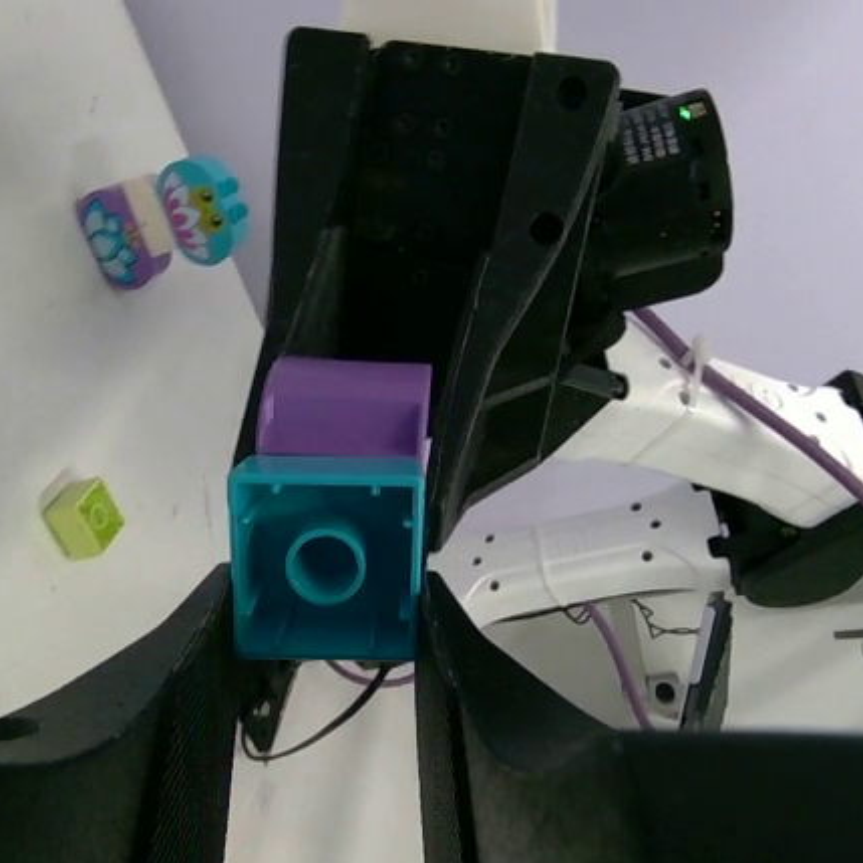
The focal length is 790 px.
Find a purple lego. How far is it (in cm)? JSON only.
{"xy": [349, 409], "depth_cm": 14.0}
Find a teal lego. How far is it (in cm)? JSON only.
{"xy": [326, 562], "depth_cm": 13.3}
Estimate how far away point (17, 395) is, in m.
0.408
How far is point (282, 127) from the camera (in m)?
0.181
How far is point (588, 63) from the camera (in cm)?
17.3
